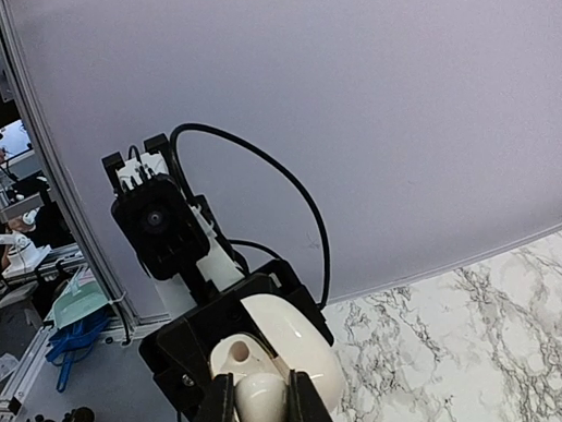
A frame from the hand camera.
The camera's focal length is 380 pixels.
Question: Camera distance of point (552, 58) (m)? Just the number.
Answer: 0.546

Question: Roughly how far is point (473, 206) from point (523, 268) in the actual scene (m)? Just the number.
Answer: 0.155

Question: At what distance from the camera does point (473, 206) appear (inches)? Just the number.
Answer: 25.9

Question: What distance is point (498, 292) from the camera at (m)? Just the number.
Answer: 0.544

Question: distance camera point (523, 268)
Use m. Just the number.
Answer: 0.569

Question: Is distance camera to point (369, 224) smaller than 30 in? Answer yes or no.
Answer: Yes

